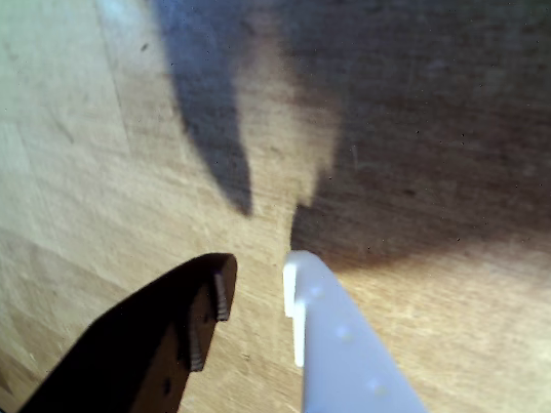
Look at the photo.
- Report the point-to-point distance between the surface at (362, 76) and the surface at (20, 220).
[A] 161 mm
[B] 260 mm
- A
- Let me know the depth of the surface at (20, 220).
[A] 415 mm
[B] 841 mm
[C] 205 mm
- C
- Work out how far the surface at (311, 176) is from the camera's viewpoint.
[A] 109 mm
[B] 189 mm
- A
- Check which of the surface at (362, 76) and the surface at (230, 158) is farther from the camera.
[A] the surface at (230, 158)
[B] the surface at (362, 76)
- A
- closer one? the surface at (38, 169) / the surface at (236, 118)
[A] the surface at (236, 118)
[B] the surface at (38, 169)
- A
- What is the true 3D distance from the surface at (116, 217) to the surface at (311, 176)?
[A] 147 mm
[B] 76 mm
[C] 20 mm
[D] 39 mm
- B
